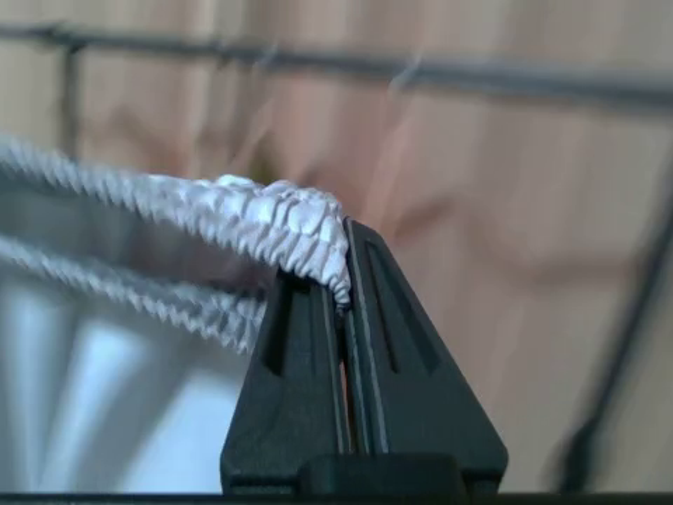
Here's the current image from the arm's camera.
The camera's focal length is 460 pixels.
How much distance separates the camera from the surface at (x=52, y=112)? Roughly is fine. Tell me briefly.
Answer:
70 cm or so.
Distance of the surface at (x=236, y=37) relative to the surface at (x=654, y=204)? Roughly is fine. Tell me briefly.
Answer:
Roughly 54 cm in a straight line.
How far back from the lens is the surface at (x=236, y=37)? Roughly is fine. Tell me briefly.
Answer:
Approximately 59 cm.
